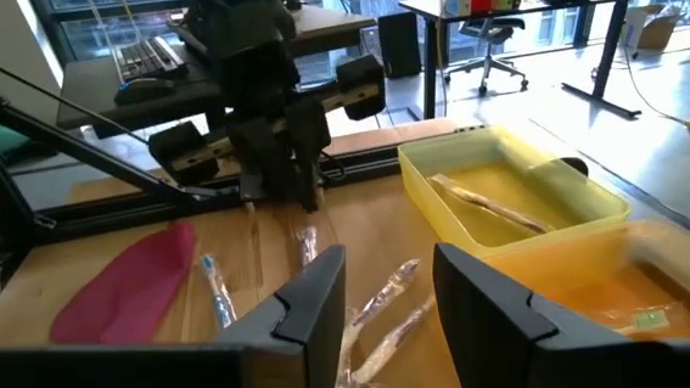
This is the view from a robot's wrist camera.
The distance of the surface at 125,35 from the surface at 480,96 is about 289 cm.
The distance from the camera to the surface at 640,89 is 296 cm.
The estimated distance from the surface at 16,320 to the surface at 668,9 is 503 cm.
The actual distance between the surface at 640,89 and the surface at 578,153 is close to 129 cm.
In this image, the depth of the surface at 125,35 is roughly 316 cm.
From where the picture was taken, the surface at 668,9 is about 358 cm away.
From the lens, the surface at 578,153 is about 227 cm away.
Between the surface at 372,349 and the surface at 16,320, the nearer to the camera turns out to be the surface at 372,349.
